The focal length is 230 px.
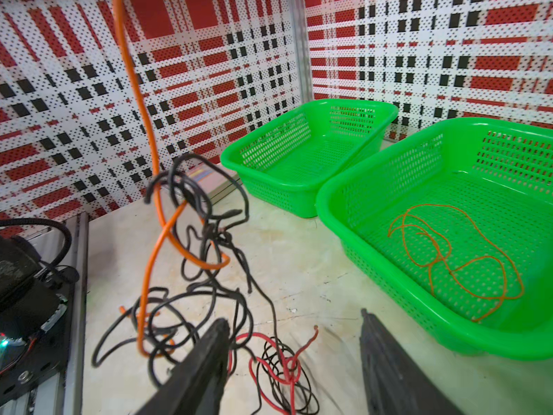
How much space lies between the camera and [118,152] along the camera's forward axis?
2.008 feet

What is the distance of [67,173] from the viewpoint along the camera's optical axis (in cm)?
57.7

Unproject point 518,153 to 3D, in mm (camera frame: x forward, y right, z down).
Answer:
(356, 404, -84)

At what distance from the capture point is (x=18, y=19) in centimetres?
44.9

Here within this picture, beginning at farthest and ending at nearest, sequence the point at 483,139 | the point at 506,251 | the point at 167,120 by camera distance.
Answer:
1. the point at 167,120
2. the point at 483,139
3. the point at 506,251

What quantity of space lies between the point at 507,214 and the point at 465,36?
1.086 ft

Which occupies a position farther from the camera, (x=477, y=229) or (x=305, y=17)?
(x=305, y=17)

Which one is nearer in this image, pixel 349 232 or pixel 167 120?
pixel 349 232

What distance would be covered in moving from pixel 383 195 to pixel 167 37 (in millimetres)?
602

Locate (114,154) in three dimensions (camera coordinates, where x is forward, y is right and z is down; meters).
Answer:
(0.609, -0.404, -0.125)

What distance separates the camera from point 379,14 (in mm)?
528

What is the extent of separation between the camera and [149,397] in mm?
270

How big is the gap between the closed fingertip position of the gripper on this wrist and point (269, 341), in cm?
21.5

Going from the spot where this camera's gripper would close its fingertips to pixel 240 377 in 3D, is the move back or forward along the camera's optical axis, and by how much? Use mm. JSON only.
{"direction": "forward", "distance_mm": 168}

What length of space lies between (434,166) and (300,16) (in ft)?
1.938

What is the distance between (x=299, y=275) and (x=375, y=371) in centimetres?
27.0

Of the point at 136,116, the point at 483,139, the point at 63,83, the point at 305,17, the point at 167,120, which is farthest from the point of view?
the point at 305,17

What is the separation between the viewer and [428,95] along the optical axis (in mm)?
528

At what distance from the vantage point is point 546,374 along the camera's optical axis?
0.204 metres

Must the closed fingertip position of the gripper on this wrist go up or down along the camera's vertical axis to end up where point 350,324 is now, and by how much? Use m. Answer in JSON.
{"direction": "down", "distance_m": 0.084}

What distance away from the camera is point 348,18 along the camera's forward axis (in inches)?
23.36

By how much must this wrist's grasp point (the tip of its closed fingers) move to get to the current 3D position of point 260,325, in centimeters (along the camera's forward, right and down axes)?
(20.7, -2.7, 9.2)

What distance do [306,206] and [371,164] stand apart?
0.123m

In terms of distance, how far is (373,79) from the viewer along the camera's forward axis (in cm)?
61.9

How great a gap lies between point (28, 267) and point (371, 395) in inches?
16.74

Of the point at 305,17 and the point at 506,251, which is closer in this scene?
the point at 506,251

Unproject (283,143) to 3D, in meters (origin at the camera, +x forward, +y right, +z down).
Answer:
(0.615, 0.022, -0.159)
